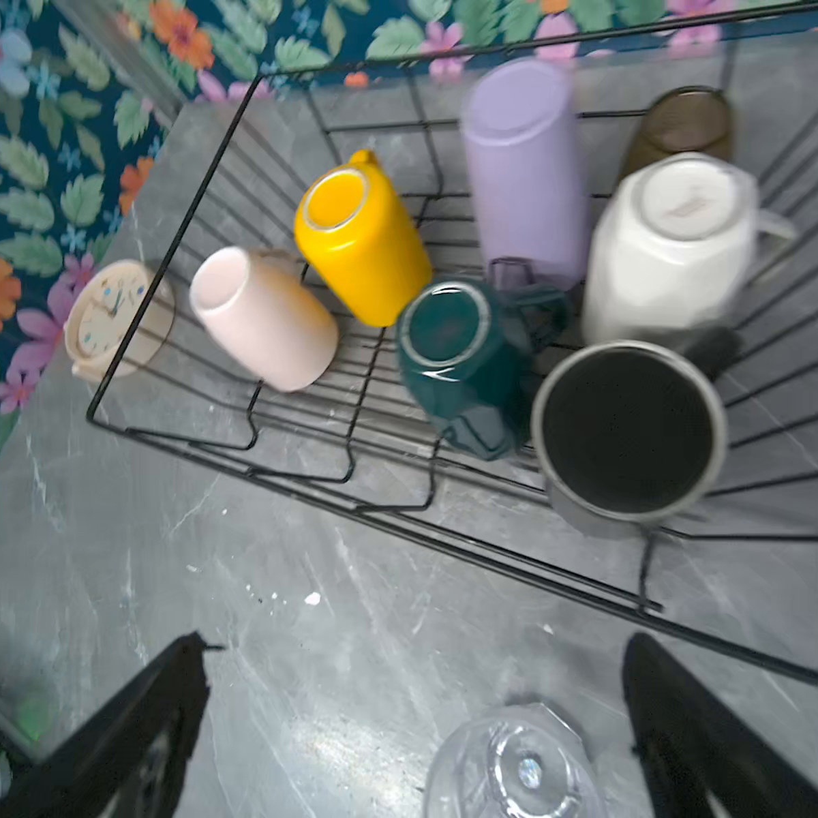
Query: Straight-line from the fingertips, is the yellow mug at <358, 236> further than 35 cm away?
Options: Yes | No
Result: No
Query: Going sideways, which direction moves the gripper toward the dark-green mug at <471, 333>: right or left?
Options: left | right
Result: right
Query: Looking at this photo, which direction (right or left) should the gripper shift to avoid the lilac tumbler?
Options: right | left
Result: left
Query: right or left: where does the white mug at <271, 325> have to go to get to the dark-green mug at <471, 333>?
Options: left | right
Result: right
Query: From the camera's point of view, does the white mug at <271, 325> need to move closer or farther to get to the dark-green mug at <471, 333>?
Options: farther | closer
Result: closer
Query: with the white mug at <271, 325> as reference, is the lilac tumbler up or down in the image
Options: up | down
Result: up
